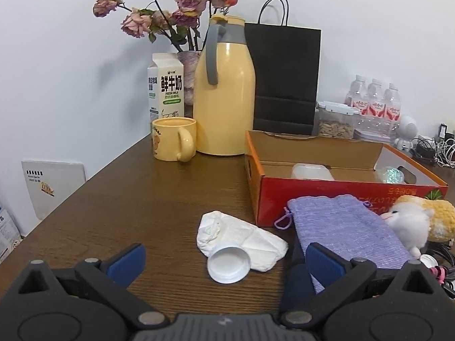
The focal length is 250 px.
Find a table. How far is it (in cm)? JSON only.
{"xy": [147, 201], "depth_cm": 36.4}
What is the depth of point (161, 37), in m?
0.68
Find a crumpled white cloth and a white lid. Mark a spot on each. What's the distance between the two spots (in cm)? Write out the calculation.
Crumpled white cloth: at (238, 234), depth ≈ 28.3 cm
White lid: at (228, 264), depth ≈ 22.8 cm
Offset across the image ≈ 2.1 cm
Depth offset = 28.3 - 22.8 = 5.5 cm
Total distance = √(offset across the image² + depth offset²) = √(2.1² + 5.5²) = 5.9 cm
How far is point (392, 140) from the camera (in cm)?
67.6
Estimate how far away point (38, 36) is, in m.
0.67
